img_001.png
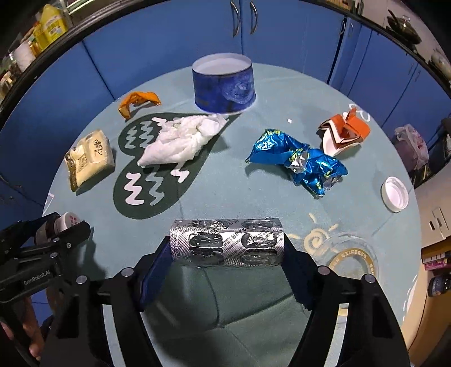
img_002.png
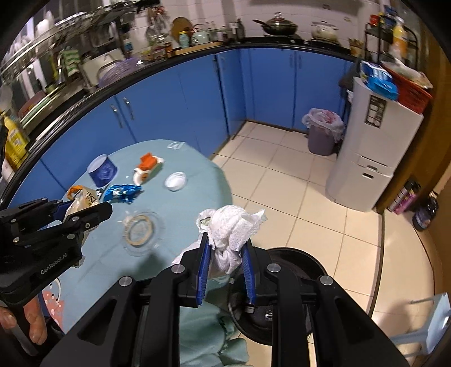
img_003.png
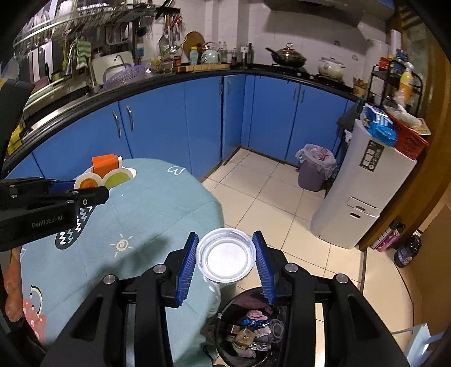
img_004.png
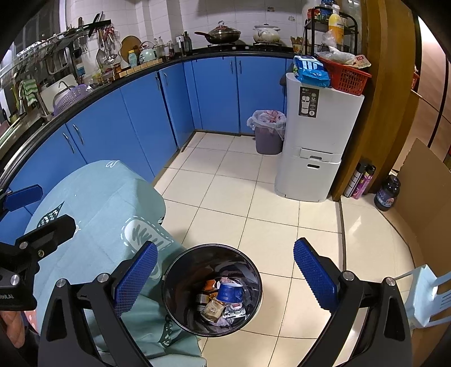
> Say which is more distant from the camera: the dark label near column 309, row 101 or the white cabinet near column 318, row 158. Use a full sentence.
Of the dark label near column 309, row 101 and the white cabinet near column 318, row 158, the one with the larger depth is the white cabinet.
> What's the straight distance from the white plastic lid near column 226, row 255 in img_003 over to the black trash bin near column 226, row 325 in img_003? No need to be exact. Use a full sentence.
Taking depth into account, the white plastic lid near column 226, row 255 in img_003 and the black trash bin near column 226, row 325 in img_003 are 49 cm apart.
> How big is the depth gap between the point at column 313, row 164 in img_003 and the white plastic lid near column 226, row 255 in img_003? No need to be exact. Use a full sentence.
The camera's distance to the point at column 313, row 164 in img_003 is greater than its distance to the white plastic lid near column 226, row 255 in img_003 by 100 cm.
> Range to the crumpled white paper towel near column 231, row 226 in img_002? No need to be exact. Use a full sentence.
The image puts the crumpled white paper towel near column 231, row 226 in img_002 at a depth of 11 cm.
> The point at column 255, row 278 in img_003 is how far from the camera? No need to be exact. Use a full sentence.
Judging by eye, the point at column 255, row 278 in img_003 is 78 cm from the camera.
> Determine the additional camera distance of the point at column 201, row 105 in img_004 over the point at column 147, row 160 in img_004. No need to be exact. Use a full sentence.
The point at column 201, row 105 in img_004 sits deeper in the scene than the point at column 147, row 160 in img_004, by 34 cm.
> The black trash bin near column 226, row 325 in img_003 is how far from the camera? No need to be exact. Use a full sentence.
The depth at the black trash bin near column 226, row 325 in img_003 is 43 cm.
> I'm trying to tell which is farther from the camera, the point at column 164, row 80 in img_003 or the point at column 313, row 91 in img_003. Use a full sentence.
In terms of distance to the camera, between the point at column 164, row 80 in img_003 and the point at column 313, row 91 in img_003 the larger belongs to the point at column 313, row 91 in img_003.
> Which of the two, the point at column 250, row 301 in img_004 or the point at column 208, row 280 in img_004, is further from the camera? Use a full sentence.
Comparing how far the point at column 250, row 301 in img_004 and the point at column 208, row 280 in img_004 are from the camera, the farther is the point at column 208, row 280 in img_004.
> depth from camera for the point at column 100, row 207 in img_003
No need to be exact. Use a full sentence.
The distance from the camera to the point at column 100, row 207 in img_003 is 32 cm.
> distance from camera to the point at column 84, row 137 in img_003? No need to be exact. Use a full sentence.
The point at column 84, row 137 in img_003 lies at roughly 43 cm from the camera.
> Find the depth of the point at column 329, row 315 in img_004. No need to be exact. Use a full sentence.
The range from the camera to the point at column 329, row 315 in img_004 is 55 cm.
